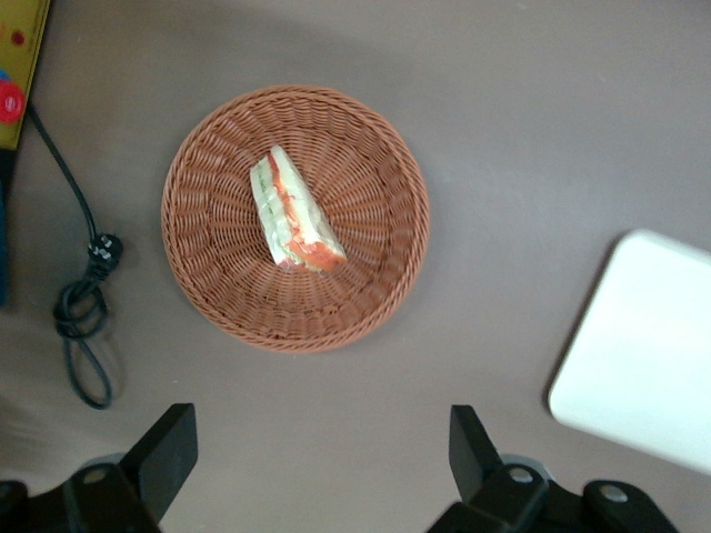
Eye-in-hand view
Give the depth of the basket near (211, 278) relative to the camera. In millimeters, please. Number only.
503

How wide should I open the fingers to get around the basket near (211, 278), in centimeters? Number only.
29.1

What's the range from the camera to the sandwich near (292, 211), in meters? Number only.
0.418

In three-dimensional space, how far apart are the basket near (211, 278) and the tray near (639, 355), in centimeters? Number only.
55.1

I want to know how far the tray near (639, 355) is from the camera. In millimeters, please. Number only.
559

